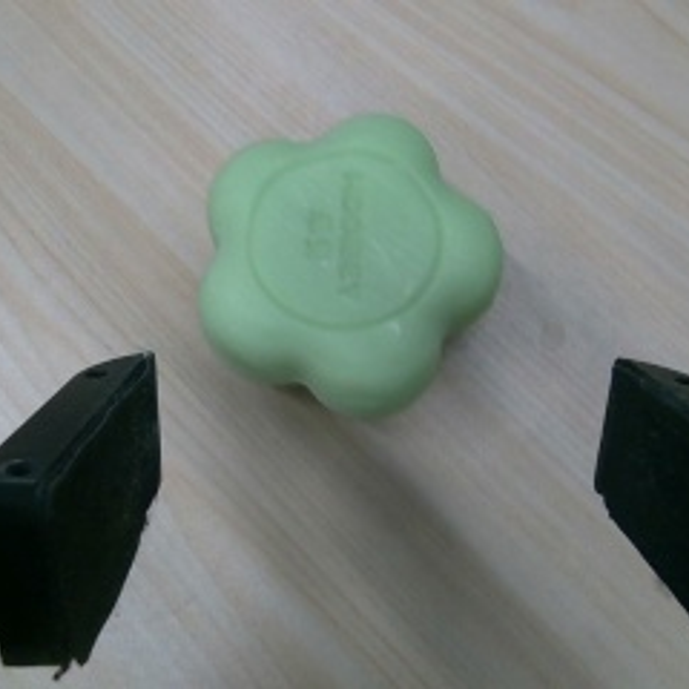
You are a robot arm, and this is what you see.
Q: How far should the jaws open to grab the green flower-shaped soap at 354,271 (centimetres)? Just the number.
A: 6
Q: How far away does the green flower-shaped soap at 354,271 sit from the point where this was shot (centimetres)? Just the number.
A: 12
